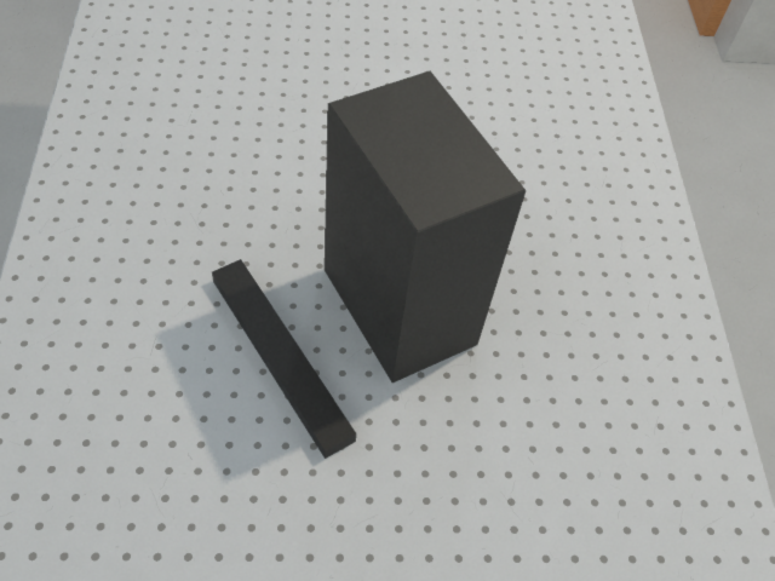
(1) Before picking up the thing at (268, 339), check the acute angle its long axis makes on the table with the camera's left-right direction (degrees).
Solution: 57
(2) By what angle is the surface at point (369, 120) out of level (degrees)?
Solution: 0
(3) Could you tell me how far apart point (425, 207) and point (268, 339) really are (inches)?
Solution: 7.1
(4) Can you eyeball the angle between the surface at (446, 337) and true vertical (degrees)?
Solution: 0
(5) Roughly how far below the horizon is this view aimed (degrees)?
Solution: 55
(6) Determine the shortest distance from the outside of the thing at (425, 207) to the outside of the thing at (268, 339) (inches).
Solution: 1.7
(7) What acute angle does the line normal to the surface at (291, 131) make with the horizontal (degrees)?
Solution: 90
